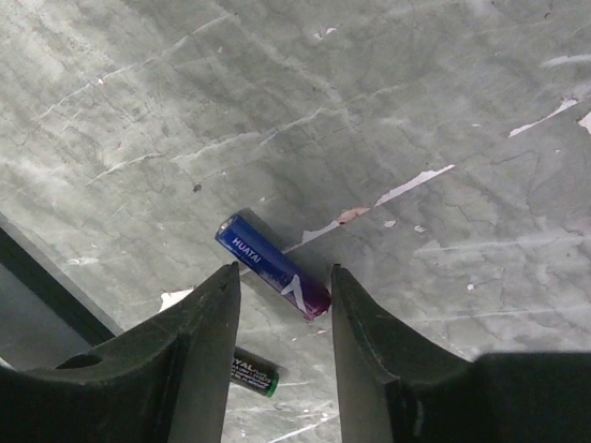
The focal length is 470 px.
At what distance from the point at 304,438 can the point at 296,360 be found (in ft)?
0.156

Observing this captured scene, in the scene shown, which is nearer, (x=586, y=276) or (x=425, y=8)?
(x=425, y=8)

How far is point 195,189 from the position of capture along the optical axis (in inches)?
5.59

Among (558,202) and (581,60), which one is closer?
(581,60)

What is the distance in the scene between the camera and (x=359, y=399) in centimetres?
7.5

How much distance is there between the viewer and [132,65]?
12.4cm

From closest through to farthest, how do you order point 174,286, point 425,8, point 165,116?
point 425,8, point 165,116, point 174,286

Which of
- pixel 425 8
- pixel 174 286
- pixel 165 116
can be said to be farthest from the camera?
pixel 174 286

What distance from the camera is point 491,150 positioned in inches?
5.01

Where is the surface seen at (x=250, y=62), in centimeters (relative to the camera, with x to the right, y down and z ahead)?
(-1.2, -4.1, 12.1)

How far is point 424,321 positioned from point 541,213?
0.052 meters

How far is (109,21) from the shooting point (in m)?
0.119

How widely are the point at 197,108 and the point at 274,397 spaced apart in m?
0.120

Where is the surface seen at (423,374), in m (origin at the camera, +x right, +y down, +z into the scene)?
(0.019, 0.023, 0.068)

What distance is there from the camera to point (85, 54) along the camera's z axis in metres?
0.124

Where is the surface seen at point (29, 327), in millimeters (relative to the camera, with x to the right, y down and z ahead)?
(-93, 37, 163)

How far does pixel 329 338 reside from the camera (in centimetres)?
16.9

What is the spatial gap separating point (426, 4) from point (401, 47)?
0.011 m

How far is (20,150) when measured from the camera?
14.1 cm

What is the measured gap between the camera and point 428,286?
15.3cm

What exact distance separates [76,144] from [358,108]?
0.083 meters

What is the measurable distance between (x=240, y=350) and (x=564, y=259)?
0.116m
